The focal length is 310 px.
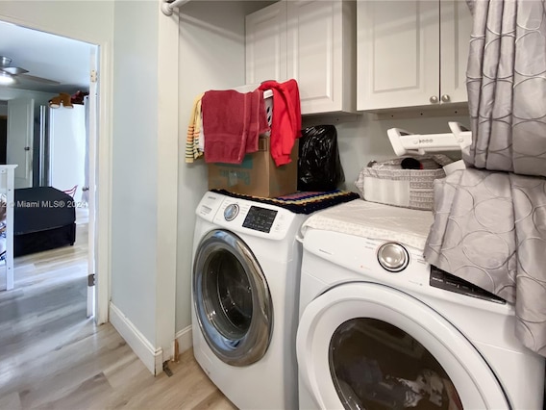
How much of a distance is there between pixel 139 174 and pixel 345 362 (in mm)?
1399

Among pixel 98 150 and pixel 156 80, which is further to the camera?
pixel 98 150

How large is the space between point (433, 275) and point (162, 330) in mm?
1445

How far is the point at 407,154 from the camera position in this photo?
3.90 ft

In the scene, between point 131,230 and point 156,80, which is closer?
point 156,80

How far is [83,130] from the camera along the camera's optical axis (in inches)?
223

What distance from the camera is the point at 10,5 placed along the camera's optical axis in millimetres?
1641

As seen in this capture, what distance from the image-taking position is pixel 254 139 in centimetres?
144

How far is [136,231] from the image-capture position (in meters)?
1.81

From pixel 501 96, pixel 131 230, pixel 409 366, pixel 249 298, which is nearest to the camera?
pixel 501 96

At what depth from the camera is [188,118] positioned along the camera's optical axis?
1.71 metres

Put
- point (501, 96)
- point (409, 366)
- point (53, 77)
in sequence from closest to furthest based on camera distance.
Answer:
point (501, 96) → point (409, 366) → point (53, 77)

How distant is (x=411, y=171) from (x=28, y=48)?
4334 millimetres

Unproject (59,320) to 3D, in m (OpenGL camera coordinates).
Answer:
(-1.49, -0.81, -2.14)

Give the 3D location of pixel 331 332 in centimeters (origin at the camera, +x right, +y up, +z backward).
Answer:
(19, -42, -101)

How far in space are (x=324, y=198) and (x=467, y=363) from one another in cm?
87

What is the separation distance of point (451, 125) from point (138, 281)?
172 centimetres

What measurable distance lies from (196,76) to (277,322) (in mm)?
1366

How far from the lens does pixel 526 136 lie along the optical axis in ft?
2.11

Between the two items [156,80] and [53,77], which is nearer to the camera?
[156,80]

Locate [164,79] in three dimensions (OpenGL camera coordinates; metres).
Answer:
(-0.55, 0.64, -1.56)

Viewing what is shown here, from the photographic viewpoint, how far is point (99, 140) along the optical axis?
200 cm

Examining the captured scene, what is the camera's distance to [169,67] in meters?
1.57
